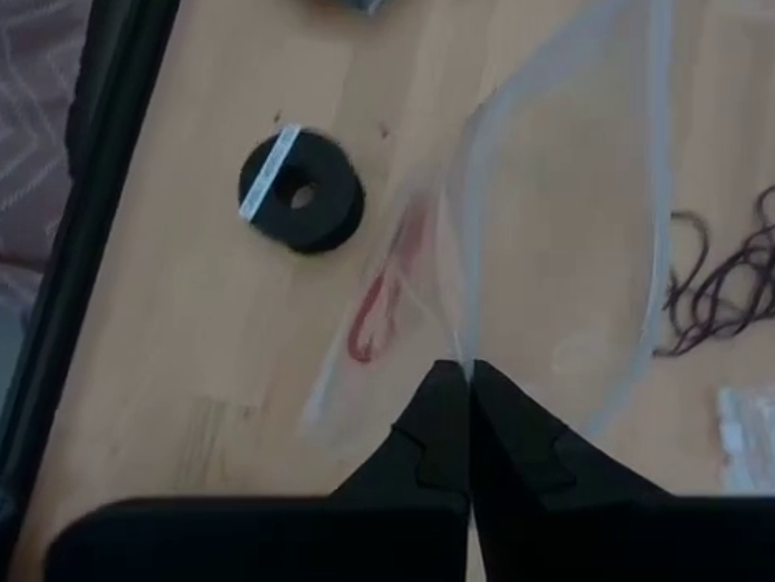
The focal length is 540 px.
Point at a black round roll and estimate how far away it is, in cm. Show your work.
Pixel: (308, 209)
Edge pixels: (277, 239), (330, 140)
Apparent span = √((330 - 277)² + (239 - 140)²) = 112 px
True span ≈ 6.4 cm
Distance from the camera = focal length · true span / apparent span = 540 · 6.4 / 112 = 30.9 cm
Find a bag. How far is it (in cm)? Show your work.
Pixel: (514, 282)
Edge pixels: (414, 174), (663, 288)
Apparent span = √((663 - 414)² + (288 - 174)²) = 274 px
True span ≈ 16.1 cm
Distance from the camera = focal length · true span / apparent span = 540 · 16.1 / 274 = 31.7 cm
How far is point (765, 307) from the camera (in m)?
0.302
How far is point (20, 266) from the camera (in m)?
0.967
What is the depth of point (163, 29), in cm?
35.4
